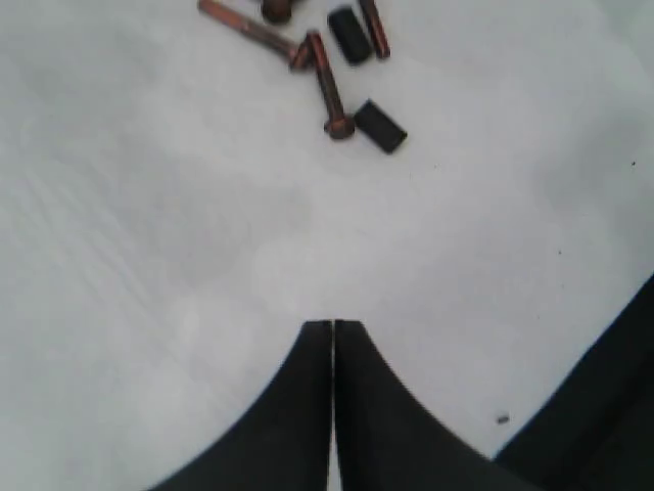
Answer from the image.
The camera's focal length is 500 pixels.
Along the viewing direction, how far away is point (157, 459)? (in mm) 276
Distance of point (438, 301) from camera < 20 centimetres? No
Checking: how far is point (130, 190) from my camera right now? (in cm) 30.0
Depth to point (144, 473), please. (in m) 0.274
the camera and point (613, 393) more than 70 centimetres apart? No
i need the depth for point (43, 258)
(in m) 0.281
